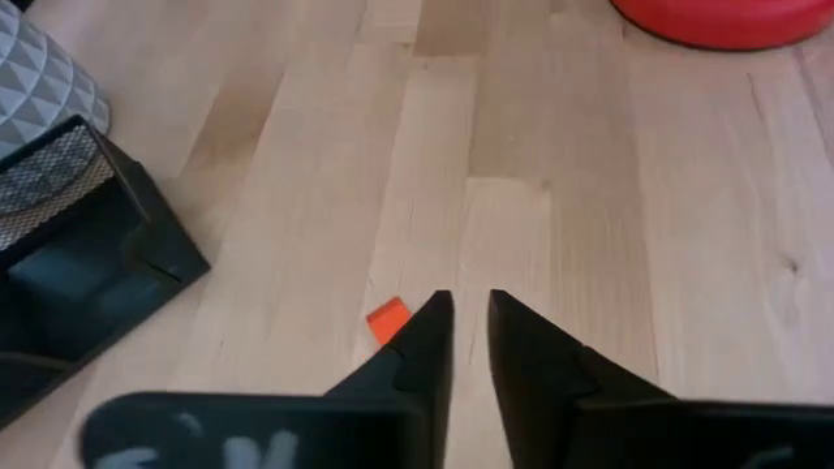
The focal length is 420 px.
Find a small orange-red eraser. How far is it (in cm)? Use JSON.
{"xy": [388, 318], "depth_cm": 21.0}
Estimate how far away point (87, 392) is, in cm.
21.9
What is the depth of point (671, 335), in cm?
19.3
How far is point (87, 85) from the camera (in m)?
0.29
